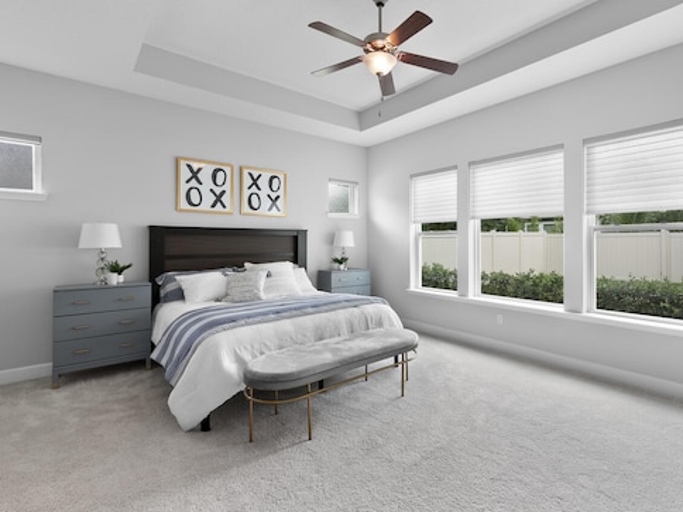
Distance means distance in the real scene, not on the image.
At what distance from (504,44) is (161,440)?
4248mm

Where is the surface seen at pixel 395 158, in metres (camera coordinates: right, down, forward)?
(0.84, -1.48, 5.66)

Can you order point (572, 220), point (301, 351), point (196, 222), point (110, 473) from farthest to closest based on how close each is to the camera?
point (196, 222), point (572, 220), point (301, 351), point (110, 473)

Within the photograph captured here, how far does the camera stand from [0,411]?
127 inches

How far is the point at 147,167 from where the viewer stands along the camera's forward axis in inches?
177

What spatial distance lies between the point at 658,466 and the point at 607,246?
2042 mm

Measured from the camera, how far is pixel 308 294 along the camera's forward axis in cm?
450

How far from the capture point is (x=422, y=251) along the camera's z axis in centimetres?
550

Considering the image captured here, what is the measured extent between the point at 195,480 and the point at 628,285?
373 centimetres

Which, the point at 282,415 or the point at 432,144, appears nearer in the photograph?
the point at 282,415

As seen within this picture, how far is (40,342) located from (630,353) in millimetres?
5470

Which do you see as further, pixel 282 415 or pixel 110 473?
pixel 282 415

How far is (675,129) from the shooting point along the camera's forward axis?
2802 mm

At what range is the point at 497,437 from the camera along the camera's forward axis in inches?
94.9

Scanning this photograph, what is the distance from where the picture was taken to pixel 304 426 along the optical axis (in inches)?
108

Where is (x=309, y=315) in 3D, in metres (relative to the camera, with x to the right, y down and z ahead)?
(-0.25, 0.51, 3.35)

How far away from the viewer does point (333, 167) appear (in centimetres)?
585

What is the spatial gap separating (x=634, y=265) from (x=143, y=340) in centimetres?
475

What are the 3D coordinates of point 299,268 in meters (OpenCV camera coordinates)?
(-0.52, 0.16, 5.13)

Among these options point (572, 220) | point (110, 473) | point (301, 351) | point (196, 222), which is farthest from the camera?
point (196, 222)

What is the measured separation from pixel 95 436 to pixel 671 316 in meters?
4.52

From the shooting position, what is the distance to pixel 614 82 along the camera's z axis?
313cm

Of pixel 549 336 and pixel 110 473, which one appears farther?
pixel 549 336
